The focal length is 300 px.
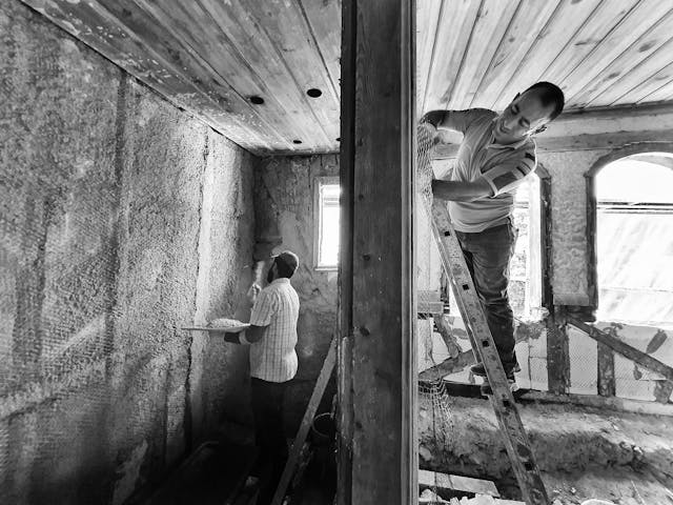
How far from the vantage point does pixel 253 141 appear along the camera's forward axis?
3324 millimetres

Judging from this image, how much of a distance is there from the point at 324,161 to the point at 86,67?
2.34m

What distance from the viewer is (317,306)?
12.2ft

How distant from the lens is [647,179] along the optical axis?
4.36 meters

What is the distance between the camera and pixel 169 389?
258 centimetres

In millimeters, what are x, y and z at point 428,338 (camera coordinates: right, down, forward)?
(998, 929, 3299)

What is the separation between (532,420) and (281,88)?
139 inches

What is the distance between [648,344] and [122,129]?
4.76 meters

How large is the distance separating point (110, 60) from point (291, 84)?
113 centimetres

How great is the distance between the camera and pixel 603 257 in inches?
204

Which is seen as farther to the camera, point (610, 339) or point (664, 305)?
point (664, 305)

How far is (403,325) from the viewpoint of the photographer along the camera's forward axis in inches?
26.1

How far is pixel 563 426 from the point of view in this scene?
2676 millimetres

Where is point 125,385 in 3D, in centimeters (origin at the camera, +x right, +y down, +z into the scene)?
(-148, 93, 213)

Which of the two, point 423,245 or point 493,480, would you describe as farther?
point 423,245

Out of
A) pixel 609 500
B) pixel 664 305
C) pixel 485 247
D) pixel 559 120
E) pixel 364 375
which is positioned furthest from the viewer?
pixel 664 305

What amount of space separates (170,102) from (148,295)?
1530 mm

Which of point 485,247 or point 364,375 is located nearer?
point 364,375

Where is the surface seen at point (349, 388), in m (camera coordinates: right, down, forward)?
(0.03, 0.31, 0.69)

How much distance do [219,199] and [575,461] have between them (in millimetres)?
4027

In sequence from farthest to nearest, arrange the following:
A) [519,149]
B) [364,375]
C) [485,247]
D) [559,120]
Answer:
[559,120], [485,247], [519,149], [364,375]

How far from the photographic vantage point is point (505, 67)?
2.01m

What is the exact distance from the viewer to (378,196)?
69cm
